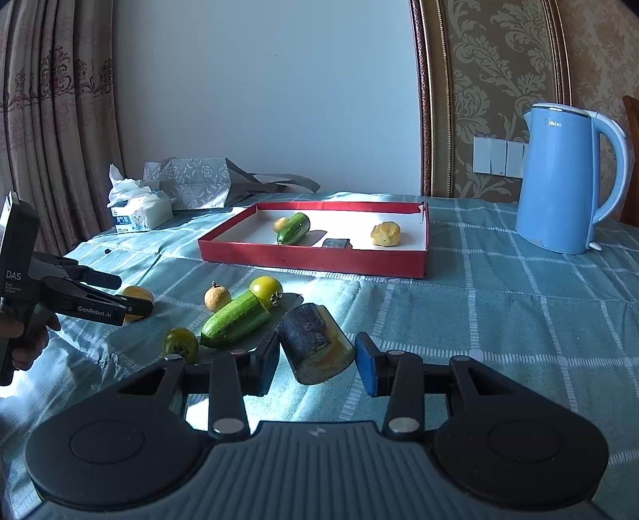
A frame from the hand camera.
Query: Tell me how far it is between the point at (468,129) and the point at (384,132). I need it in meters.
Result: 0.234 m
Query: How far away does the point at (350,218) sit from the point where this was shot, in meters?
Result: 0.503 m
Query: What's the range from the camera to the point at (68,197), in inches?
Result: 32.9 in
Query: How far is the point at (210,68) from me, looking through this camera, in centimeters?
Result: 81.5 cm
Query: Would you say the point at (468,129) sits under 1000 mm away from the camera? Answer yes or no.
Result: yes
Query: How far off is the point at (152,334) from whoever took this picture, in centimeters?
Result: 27.7 cm
